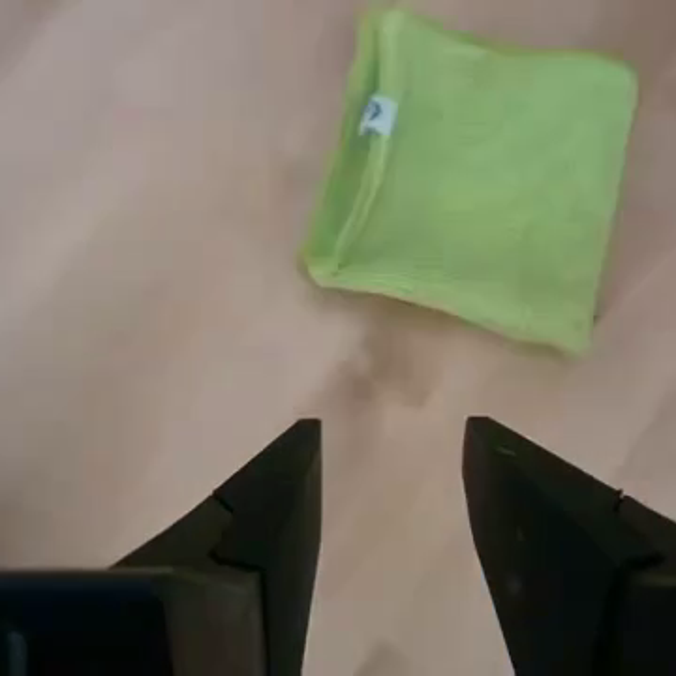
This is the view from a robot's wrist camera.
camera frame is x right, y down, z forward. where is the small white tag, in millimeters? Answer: (26, -114, 304)
